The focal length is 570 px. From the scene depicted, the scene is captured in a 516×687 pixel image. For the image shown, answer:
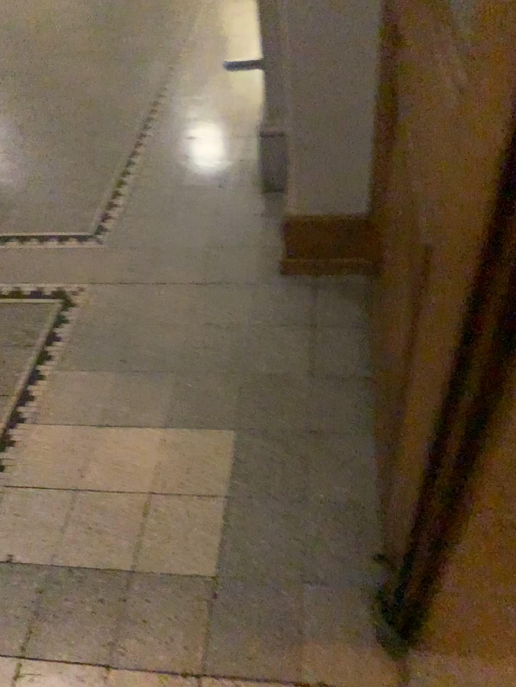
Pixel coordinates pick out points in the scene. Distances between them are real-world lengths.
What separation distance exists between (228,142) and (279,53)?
1.00 meters

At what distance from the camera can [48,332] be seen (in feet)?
6.29

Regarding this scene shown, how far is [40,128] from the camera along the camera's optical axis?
2941 mm

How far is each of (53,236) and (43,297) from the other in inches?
14.6

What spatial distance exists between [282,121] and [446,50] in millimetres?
1462

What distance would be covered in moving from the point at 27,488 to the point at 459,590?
1112mm

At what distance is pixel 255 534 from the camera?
4.54 ft

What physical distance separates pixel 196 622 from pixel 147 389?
2.26 feet

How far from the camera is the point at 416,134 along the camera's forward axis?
0.74 meters

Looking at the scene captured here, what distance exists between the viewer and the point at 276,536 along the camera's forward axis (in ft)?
4.50

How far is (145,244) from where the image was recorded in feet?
7.19

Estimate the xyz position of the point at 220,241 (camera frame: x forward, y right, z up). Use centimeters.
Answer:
(216, -14, 36)

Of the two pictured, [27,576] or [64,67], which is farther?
[64,67]

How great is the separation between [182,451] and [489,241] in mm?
1226

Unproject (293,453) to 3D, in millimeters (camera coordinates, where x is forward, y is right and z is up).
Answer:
(1522, 97, -315)

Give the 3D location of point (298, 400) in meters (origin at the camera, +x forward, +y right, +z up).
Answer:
(1.64, 0.12, -0.18)

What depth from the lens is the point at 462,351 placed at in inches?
21.7

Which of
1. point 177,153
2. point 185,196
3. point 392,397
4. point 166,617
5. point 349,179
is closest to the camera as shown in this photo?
point 392,397

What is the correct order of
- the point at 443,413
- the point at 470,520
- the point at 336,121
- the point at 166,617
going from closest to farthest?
1. the point at 443,413
2. the point at 166,617
3. the point at 470,520
4. the point at 336,121

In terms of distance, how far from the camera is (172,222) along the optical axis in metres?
2.27

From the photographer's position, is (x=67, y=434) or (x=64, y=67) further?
(x=64, y=67)

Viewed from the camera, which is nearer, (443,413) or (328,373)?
(443,413)

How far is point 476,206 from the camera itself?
47 centimetres
